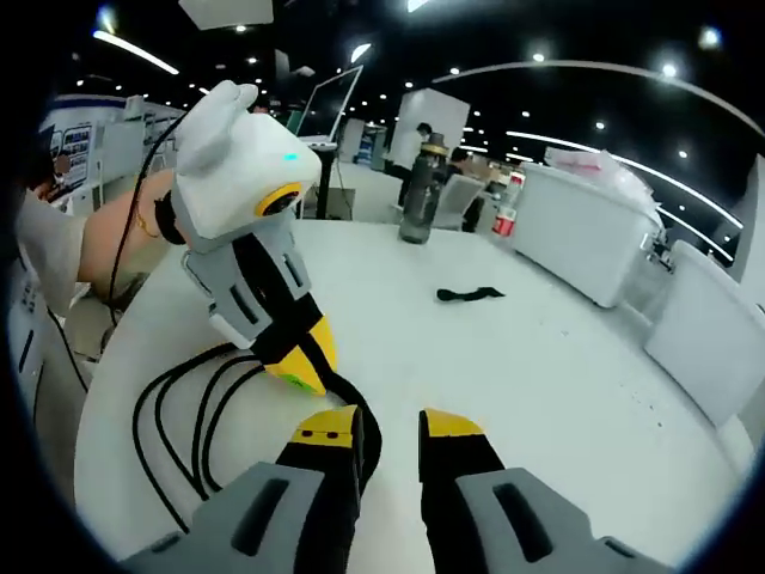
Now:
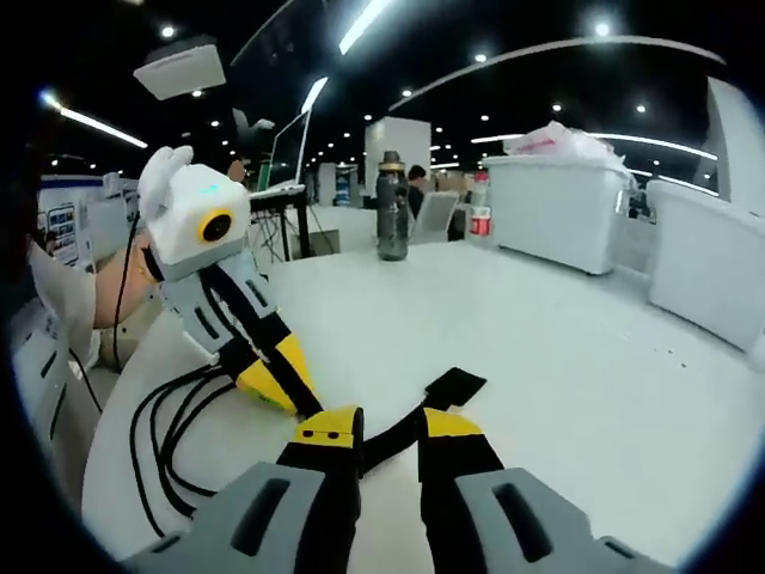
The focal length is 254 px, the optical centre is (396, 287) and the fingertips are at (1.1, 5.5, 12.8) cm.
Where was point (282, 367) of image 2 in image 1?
[314, 352]
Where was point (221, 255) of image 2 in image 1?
[262, 222]
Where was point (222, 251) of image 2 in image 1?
[264, 219]
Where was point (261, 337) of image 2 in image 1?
[294, 320]
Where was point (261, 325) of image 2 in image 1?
[295, 307]
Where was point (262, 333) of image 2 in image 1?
[295, 315]
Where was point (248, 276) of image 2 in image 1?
[283, 249]
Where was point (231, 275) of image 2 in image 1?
[267, 248]
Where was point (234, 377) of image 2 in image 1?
[266, 362]
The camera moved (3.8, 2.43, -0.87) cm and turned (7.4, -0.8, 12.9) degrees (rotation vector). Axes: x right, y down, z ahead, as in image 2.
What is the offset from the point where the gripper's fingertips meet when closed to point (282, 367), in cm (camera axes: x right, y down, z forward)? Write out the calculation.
Same point in image 1: (314, 352)
Lens distortion: too large to triangulate
Depth ~ 16.6 cm
Right of the camera ~ -8.3 cm
Down from the camera ~ 5.9 cm
Offset = (right, down, depth) - fingertips = (-8.3, 5.9, 16.6) - (1.1, 5.5, 12.8) = (-9.4, 0.4, 3.8) cm
If I closed now, would that point be between the fingertips? no
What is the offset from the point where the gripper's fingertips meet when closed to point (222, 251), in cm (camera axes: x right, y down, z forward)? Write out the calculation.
Same point in image 1: (264, 219)
Lens distortion: too large to triangulate
Depth ~ 15.7 cm
Right of the camera ~ -13.0 cm
Down from the camera ~ -2.7 cm
Offset = (right, down, depth) - fingertips = (-13.0, -2.7, 15.7) - (1.1, 5.5, 12.8) = (-14.1, -8.2, 2.9) cm
If I closed now, would that point be between the fingertips? no
